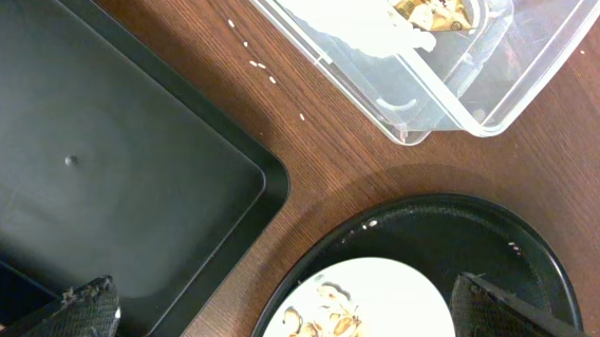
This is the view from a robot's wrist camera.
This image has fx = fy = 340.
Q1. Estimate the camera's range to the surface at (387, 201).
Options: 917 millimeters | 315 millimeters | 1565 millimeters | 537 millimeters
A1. 315 millimeters

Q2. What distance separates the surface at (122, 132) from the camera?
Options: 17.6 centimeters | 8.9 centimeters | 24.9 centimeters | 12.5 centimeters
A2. 24.9 centimeters

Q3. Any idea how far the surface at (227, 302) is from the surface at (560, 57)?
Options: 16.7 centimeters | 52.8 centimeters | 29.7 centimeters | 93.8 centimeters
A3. 29.7 centimeters

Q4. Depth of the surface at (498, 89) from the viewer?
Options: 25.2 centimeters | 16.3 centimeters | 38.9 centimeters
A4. 25.2 centimeters

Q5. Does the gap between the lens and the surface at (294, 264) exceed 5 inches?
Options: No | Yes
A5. Yes

